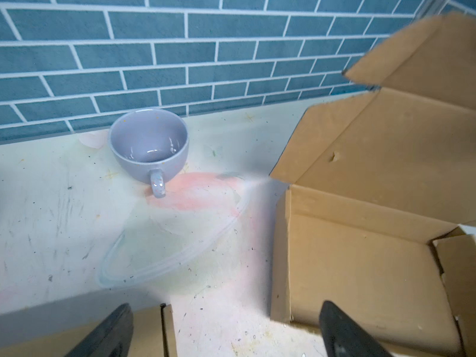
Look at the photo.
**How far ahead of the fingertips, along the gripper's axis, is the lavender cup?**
About 310 millimeters.

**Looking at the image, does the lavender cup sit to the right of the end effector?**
Nope.

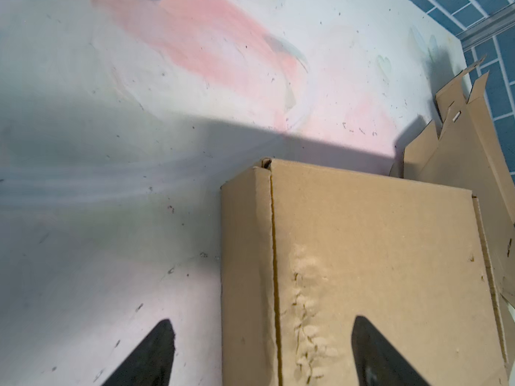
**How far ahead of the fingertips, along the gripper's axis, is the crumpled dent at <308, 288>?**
About 32 millimeters.

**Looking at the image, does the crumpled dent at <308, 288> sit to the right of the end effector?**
Yep.

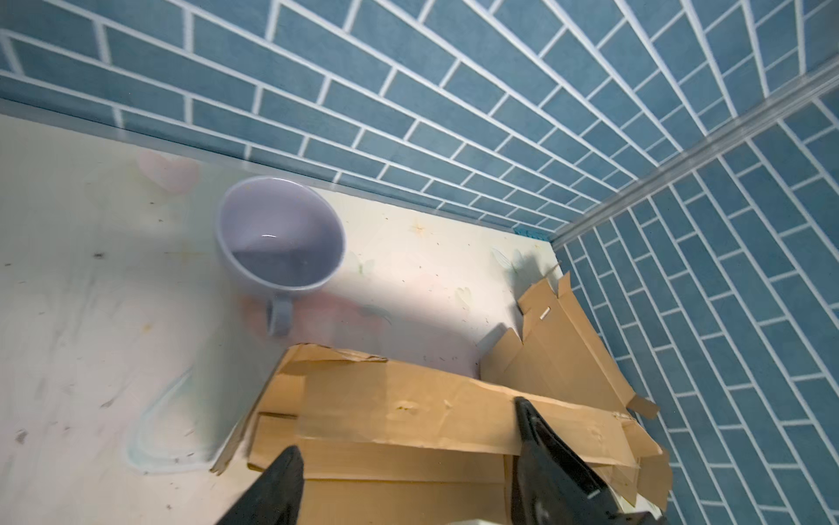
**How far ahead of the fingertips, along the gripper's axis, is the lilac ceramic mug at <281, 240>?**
About 274 millimeters.

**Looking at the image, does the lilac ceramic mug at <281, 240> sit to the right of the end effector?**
Nope.

